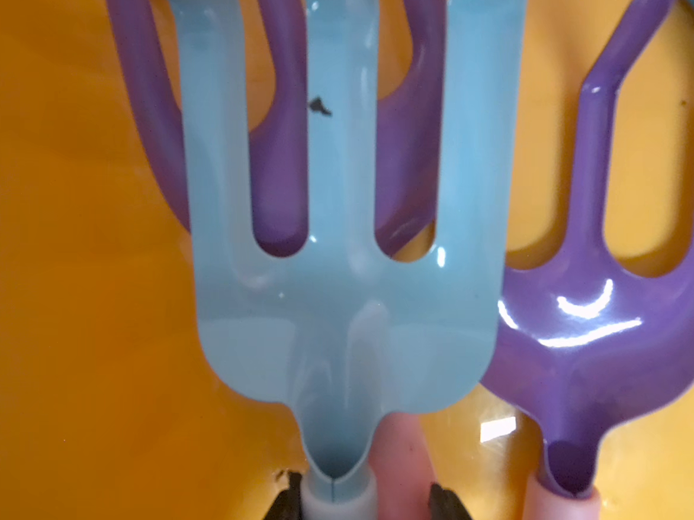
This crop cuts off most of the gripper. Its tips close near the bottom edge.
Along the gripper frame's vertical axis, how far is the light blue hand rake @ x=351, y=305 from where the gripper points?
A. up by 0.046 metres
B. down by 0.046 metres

A. up by 0.046 metres

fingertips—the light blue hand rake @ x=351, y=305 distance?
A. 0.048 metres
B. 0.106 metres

A. 0.048 metres

